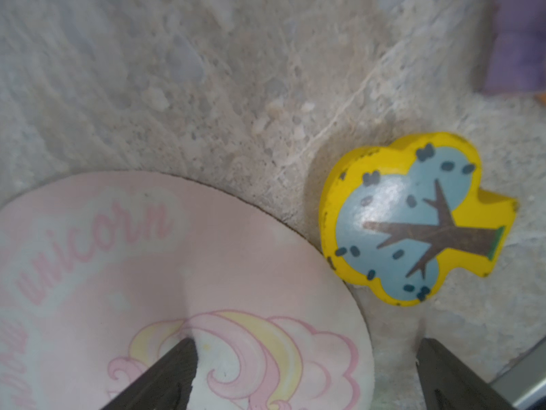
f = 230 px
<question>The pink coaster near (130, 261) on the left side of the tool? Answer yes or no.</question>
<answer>yes</answer>
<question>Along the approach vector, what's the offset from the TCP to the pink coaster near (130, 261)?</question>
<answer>The pink coaster near (130, 261): 6 millimeters.</answer>
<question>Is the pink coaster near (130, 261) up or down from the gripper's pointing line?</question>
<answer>Go up.</answer>
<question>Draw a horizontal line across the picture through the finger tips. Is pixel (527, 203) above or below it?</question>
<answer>Pixel (527, 203) appears above the finger tips in the picture.</answer>
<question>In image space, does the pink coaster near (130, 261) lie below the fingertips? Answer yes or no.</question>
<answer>No.</answer>
